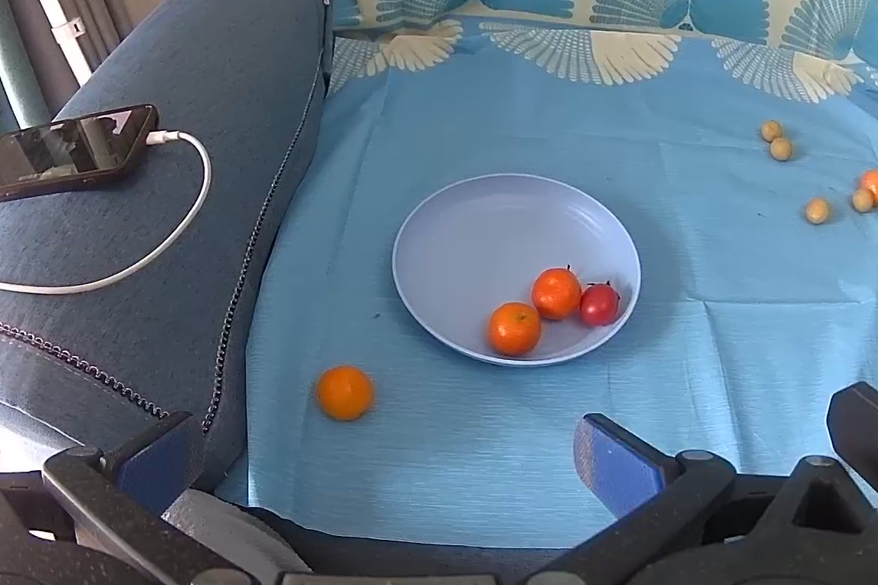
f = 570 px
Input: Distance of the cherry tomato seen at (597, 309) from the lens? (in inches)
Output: 15.7 in
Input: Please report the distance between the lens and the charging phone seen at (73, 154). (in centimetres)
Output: 34.3 cm
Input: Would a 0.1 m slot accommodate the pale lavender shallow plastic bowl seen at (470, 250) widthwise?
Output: Nope
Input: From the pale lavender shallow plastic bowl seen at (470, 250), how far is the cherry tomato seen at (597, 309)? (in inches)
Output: 4.7 in
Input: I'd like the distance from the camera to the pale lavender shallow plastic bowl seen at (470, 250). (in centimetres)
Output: 46.7 cm
